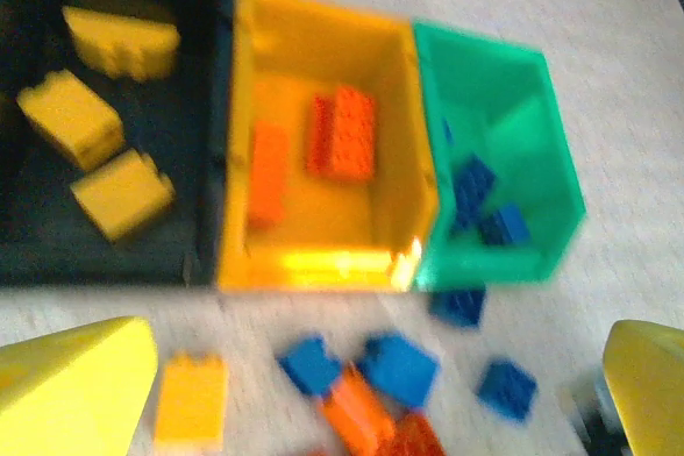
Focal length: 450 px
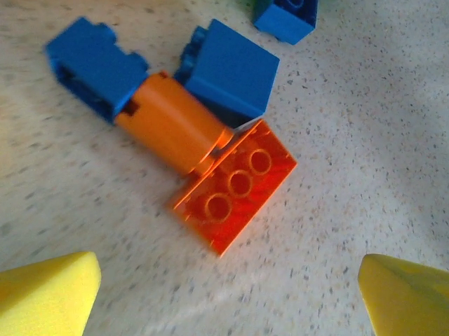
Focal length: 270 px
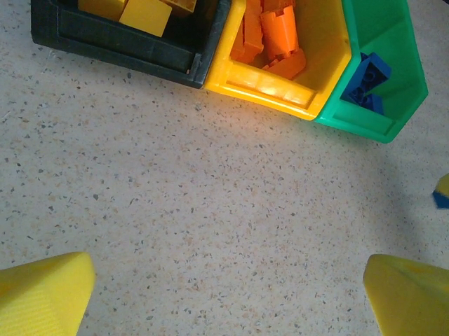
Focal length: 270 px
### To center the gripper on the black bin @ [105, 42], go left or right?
left

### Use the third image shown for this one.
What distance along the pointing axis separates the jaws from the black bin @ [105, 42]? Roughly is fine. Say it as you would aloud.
fourteen centimetres

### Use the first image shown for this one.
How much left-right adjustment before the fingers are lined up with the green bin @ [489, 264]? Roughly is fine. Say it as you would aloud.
eight centimetres right

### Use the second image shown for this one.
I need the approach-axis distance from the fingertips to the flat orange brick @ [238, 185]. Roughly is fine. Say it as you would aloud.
five centimetres

